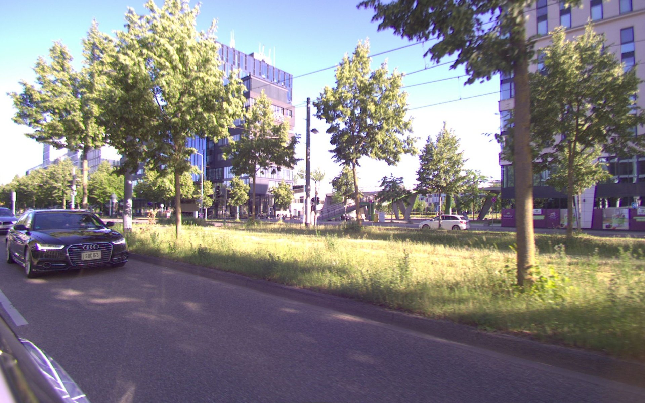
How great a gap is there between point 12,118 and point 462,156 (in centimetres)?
2975

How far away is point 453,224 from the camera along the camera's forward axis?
29.3 meters

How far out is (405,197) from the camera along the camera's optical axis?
161 ft

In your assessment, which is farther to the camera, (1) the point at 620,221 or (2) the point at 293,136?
(1) the point at 620,221

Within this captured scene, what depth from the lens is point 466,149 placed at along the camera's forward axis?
2718 centimetres

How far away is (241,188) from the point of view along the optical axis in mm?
45435

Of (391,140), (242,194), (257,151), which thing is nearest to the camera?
(391,140)

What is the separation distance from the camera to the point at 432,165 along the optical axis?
26923mm

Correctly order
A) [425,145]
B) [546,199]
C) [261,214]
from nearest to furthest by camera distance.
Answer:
[425,145], [546,199], [261,214]

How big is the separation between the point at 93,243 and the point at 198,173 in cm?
501

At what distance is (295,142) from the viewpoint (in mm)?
24514

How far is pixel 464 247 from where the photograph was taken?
12.1m

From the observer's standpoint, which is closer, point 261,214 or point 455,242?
point 455,242

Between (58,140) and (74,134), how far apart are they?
2.89ft

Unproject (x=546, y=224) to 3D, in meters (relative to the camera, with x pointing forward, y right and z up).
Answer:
(34.40, 23.52, -2.38)

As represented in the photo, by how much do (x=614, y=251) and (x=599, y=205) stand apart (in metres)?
27.6

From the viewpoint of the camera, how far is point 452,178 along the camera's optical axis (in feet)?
94.1

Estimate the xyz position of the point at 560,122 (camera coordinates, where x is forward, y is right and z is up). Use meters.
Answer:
(12.67, 9.20, 2.88)

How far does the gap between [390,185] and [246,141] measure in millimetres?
27852

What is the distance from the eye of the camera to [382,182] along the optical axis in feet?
166

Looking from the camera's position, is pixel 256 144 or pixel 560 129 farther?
pixel 256 144

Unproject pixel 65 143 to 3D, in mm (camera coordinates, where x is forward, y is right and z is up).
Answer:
(15384, -11573, 2532)

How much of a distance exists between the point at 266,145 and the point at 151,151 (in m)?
12.7
